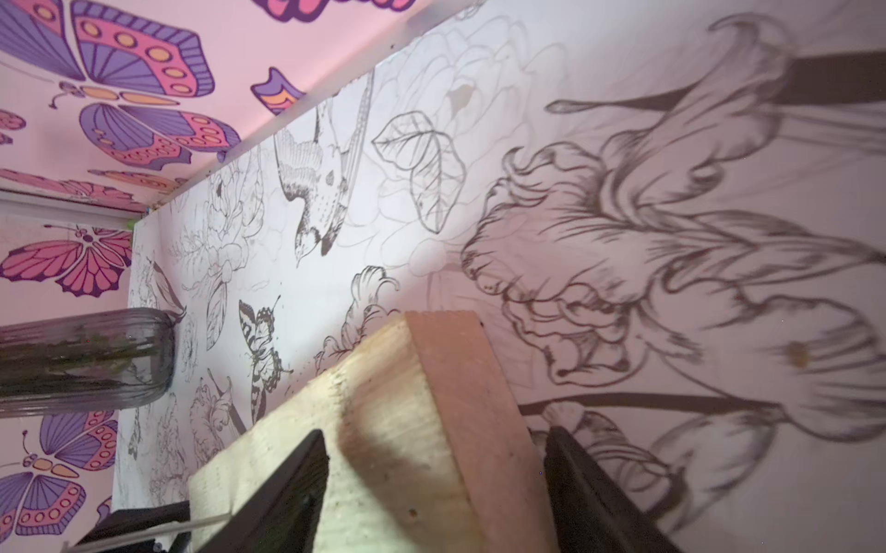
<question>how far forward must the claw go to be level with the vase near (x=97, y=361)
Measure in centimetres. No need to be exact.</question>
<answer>Close to 17 cm.</answer>
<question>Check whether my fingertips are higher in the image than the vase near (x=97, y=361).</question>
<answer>No.</answer>
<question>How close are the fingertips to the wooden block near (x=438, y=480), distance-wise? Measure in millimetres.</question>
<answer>About 21 mm.</answer>
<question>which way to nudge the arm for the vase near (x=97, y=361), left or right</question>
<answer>Left, as far as I can tell.</answer>
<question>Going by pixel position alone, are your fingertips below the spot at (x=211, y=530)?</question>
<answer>No.</answer>
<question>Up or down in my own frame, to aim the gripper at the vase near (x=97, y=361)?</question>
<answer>It's down in the gripper's frame.</answer>
